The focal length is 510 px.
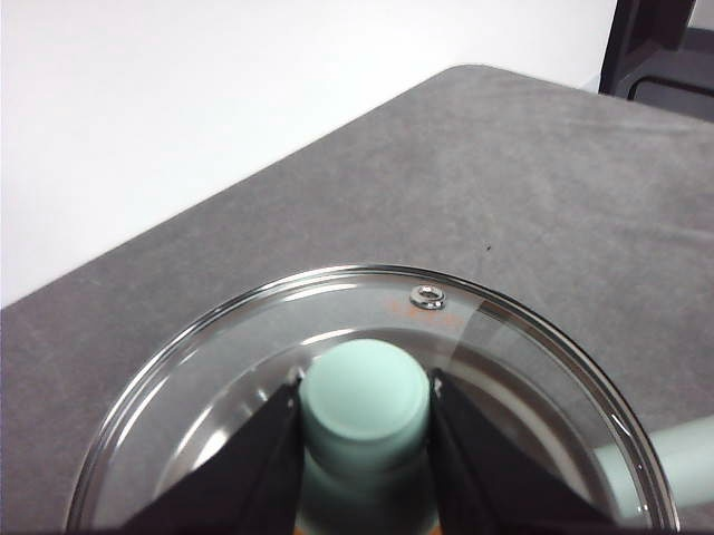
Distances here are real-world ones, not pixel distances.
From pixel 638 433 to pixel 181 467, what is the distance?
0.136 m

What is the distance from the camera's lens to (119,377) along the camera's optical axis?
0.390m

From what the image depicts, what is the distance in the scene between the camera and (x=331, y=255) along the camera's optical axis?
483 millimetres

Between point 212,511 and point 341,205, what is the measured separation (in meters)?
0.482

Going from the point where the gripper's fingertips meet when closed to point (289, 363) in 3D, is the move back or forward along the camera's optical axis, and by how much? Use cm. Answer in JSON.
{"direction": "forward", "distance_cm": 5.6}

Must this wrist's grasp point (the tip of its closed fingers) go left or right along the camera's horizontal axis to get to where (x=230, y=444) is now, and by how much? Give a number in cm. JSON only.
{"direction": "left", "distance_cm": 2.4}

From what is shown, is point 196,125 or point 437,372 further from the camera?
point 196,125

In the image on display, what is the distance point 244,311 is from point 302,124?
479 mm

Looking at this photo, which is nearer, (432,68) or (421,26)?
(421,26)

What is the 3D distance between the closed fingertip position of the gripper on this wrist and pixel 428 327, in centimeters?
6.9

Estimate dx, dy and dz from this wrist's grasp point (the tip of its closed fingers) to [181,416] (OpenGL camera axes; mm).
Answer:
(-60, -18, -39)

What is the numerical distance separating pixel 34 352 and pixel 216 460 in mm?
414

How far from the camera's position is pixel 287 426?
0.307ft

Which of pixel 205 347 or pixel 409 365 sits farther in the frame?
pixel 205 347

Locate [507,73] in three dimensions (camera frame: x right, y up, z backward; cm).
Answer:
(21.1, 29.1, -75.8)

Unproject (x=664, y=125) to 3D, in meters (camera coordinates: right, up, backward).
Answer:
(0.366, 0.175, -0.623)

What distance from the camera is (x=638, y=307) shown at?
1.368 feet

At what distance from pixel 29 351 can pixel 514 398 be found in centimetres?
40.6

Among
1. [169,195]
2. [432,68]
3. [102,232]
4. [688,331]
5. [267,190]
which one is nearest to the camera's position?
[688,331]

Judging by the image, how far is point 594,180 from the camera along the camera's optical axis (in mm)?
551

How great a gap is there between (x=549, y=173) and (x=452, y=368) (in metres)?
0.443

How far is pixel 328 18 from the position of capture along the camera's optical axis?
1.907 feet

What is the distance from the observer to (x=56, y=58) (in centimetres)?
40.4

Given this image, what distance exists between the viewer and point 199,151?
533mm

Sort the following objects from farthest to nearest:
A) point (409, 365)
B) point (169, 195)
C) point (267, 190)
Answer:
1. point (267, 190)
2. point (169, 195)
3. point (409, 365)

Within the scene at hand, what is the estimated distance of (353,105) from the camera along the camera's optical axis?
670 mm

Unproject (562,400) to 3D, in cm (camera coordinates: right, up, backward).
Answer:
(6.5, -4.4, -16.7)
